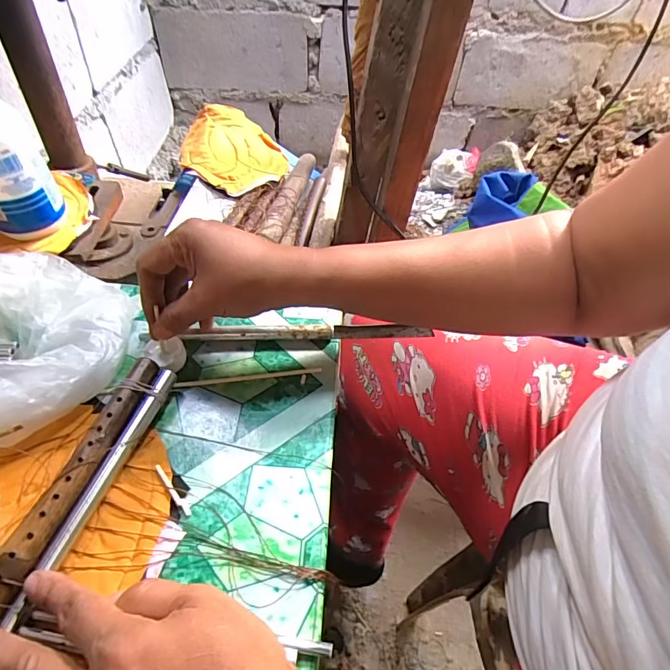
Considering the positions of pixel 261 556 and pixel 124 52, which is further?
pixel 124 52

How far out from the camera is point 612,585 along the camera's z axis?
0.760 feet

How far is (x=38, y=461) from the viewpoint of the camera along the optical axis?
291 millimetres

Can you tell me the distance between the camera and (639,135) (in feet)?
3.65

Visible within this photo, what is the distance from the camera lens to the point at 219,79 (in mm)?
1192

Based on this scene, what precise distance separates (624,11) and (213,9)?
1065mm

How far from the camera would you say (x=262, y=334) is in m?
0.37

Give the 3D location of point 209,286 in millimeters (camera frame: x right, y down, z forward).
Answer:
(-80, -31, 284)

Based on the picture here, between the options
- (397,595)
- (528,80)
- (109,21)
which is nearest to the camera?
(397,595)

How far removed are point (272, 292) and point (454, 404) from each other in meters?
0.23

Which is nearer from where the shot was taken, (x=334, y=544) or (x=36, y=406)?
(x=36, y=406)

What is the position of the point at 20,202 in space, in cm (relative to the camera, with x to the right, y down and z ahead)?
(-31.5, -13.3, 44.2)

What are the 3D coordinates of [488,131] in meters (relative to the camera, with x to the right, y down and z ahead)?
(0.472, -0.625, 1.356)

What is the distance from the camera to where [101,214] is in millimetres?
540

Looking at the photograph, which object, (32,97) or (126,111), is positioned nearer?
(32,97)

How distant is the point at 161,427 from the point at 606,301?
32.1 cm

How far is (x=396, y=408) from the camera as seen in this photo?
0.47 meters

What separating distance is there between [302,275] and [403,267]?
0.233ft

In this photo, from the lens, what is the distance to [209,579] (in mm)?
256

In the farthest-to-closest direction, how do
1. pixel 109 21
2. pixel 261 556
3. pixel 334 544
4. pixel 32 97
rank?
pixel 109 21 > pixel 334 544 > pixel 32 97 > pixel 261 556

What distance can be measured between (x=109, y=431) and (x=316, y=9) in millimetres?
1195

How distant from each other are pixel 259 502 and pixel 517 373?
0.27m

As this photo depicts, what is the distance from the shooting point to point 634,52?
1.25 meters
